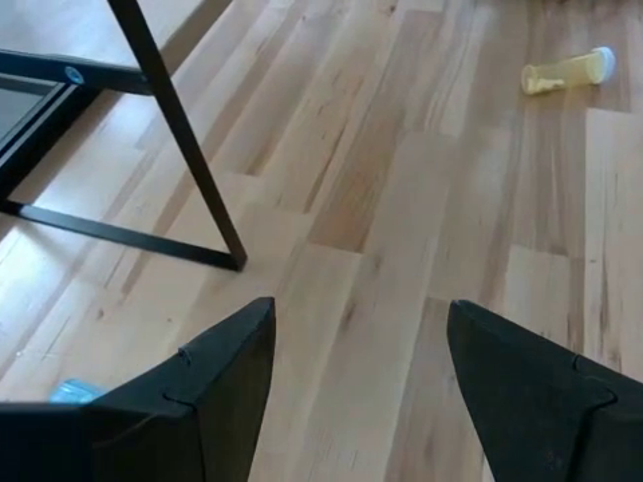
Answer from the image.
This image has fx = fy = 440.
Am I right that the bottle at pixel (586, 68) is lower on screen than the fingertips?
No.
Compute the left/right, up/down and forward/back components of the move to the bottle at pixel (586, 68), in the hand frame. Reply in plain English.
Estimate: 18.6 centimeters to the right, 7.0 centimeters up and 26.3 centimeters forward.
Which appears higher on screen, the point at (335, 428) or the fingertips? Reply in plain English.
The fingertips are higher in the shot.
